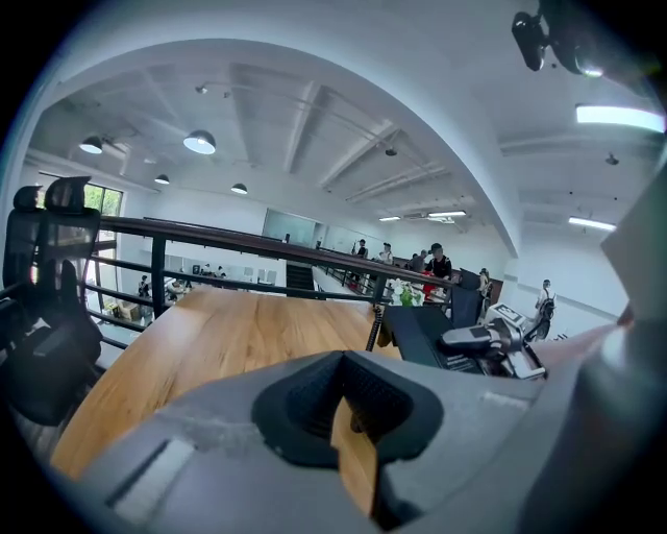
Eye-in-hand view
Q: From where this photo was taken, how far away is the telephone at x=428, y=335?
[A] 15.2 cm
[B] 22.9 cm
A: B
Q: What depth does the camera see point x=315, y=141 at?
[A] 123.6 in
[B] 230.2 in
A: A
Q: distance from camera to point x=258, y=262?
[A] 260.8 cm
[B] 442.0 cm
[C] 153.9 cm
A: B
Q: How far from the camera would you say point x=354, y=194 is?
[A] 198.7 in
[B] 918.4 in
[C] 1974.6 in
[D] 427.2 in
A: A
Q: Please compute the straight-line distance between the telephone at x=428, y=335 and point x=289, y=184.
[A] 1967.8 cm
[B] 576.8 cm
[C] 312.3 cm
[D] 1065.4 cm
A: B
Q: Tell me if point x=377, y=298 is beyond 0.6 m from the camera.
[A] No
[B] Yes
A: B
